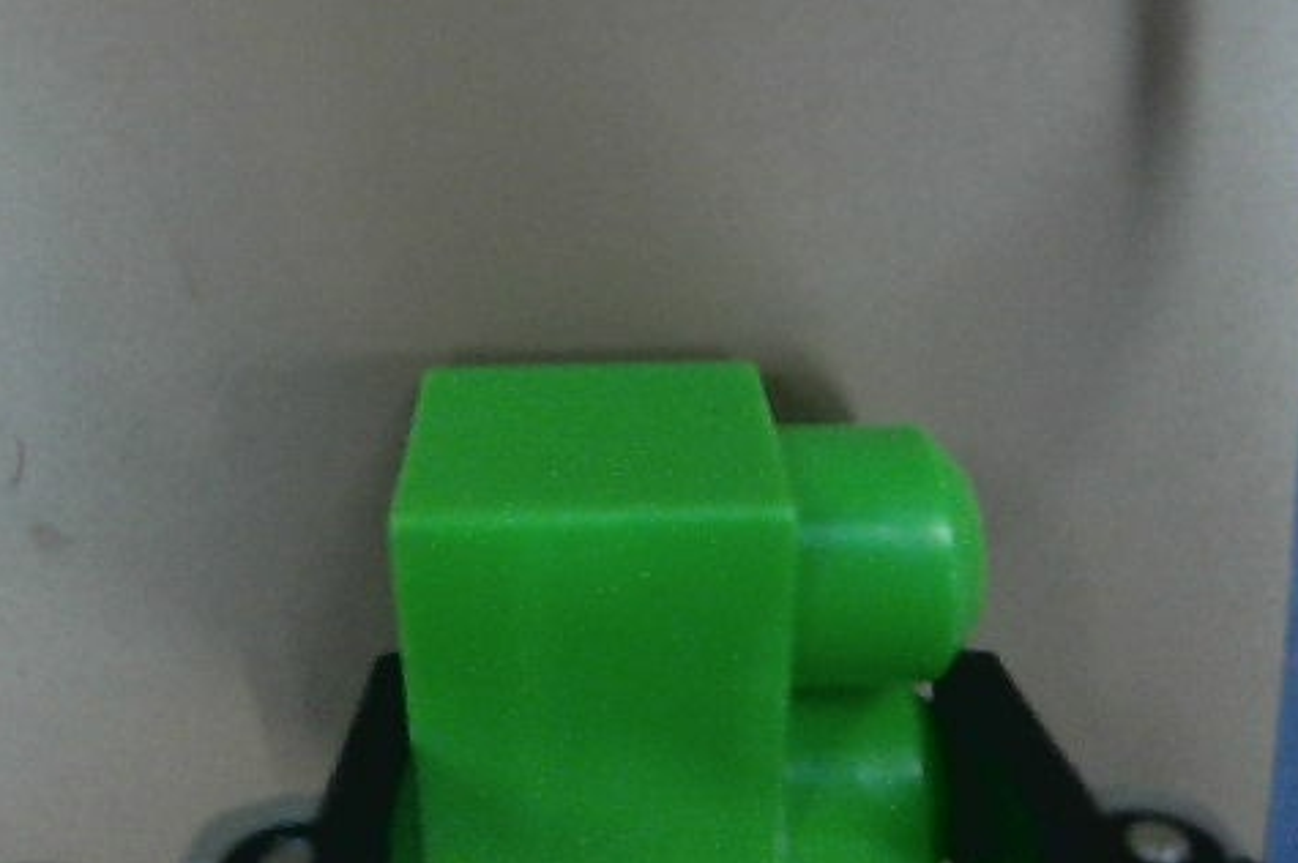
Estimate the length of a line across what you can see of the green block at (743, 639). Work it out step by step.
Physical span: about 5.6 cm
Endpoints: (403, 639), (963, 639)
Span in pixels = 963 - 403 = 560 px
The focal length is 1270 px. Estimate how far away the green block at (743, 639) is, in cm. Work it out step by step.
Depth = focal length * physical span / span in pixels = 1270 * 5.6 / 560 = 12.7 cm
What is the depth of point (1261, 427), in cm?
15.2
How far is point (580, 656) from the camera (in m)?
0.119
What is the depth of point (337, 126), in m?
0.138
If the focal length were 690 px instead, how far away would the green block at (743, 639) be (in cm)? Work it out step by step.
Depth = focal length * physical span / span in pixels = 690 * 5.6 / 560 = 6.9 cm
